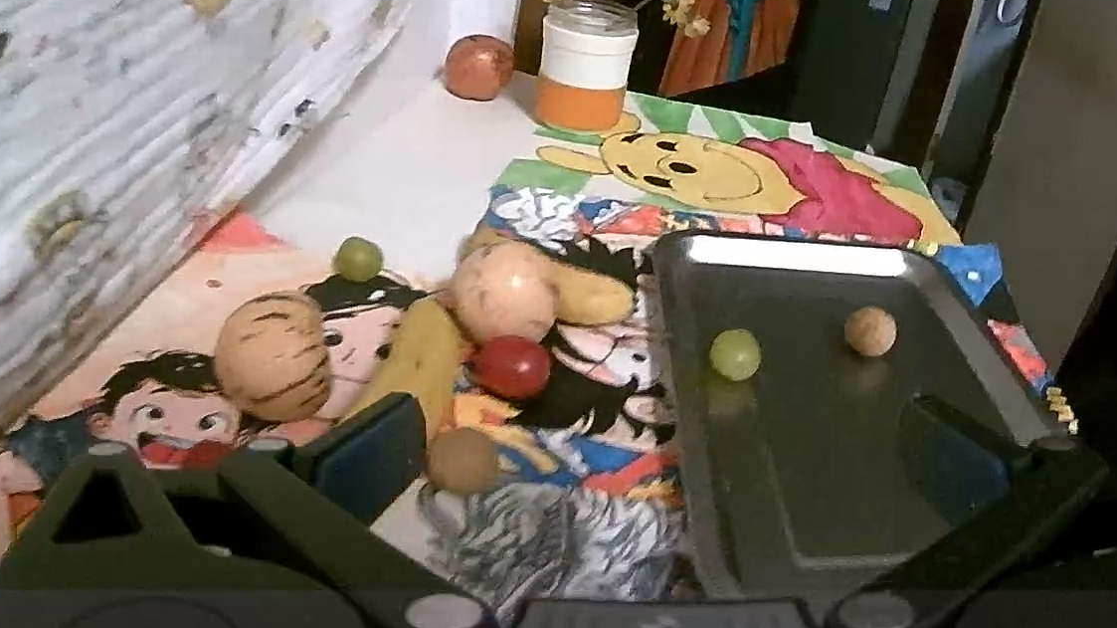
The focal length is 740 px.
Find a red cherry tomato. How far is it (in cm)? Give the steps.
Location: (513, 365)
Edges: (469, 357), (549, 377)
Size in the image = √((549 - 469)² + (377 - 357)²) = 82 px
Real size ≈ 3.7 cm
Distance = focal length × real size / size in the image = 740 × 3.7 / 82 = 33.4 cm
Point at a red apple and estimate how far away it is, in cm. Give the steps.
Location: (478, 66)
Edges: (477, 34), (477, 101)
Size in the image = 101 - 34 = 67 px
Real size ≈ 6.3 cm
Distance = focal length × real size / size in the image = 740 × 6.3 / 67 = 69.6 cm
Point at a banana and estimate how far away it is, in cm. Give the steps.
Location: (416, 362)
Edges: (383, 355), (454, 396)
Size in the image = √((454 - 383)² + (396 - 355)²) = 82 px
Real size ≈ 3.4 cm
Distance = focal length × real size / size in the image = 740 × 3.4 / 82 = 30.7 cm
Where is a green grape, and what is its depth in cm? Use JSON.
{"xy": [734, 354], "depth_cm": 36.4}
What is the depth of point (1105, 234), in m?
1.160
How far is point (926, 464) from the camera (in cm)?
11.8
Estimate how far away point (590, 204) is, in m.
0.510
